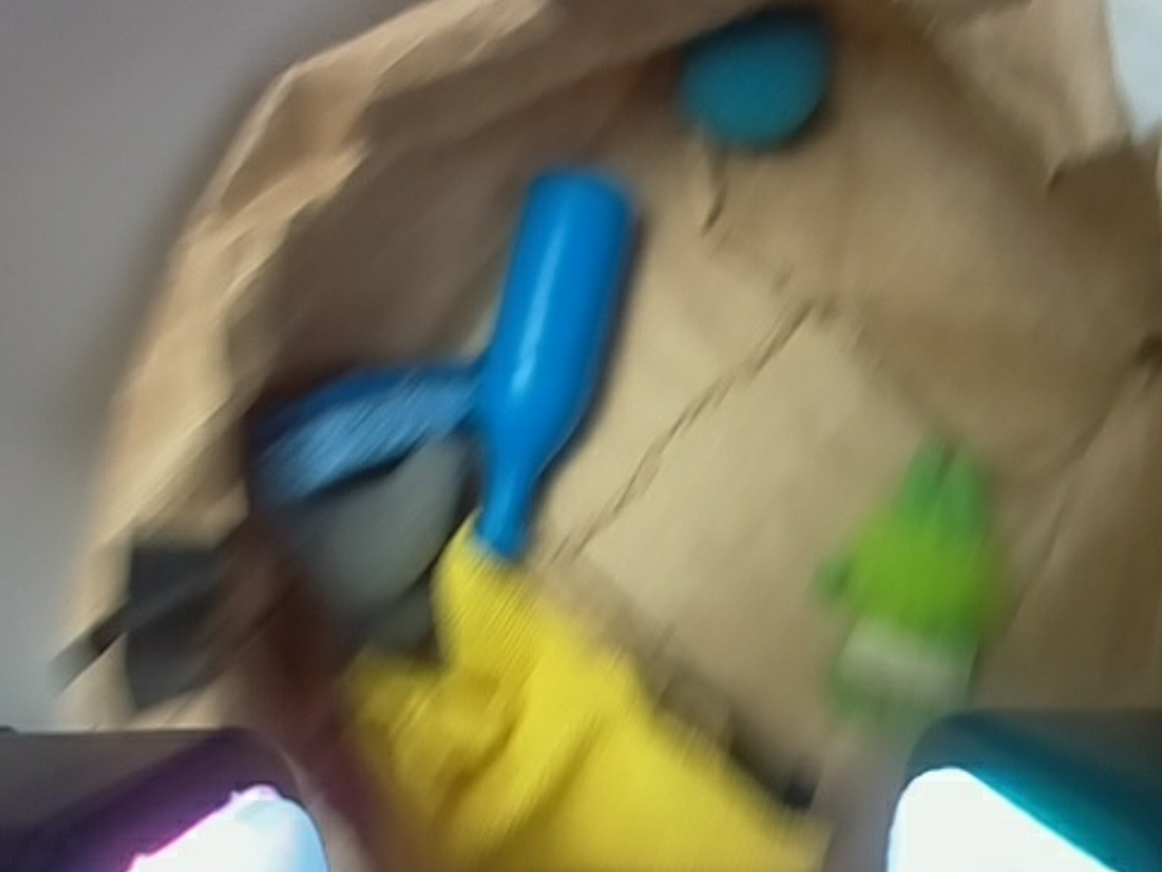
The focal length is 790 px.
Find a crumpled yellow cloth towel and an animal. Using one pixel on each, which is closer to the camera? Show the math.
Crumpled yellow cloth towel: pixel (549, 746), depth: about 22.0 cm
Animal: pixel (918, 578), depth: about 19.9 cm
Depths: 19.9 < 22.0
Closer to the camera: animal
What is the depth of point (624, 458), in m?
0.24
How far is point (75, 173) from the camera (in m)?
0.26
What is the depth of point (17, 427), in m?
0.27
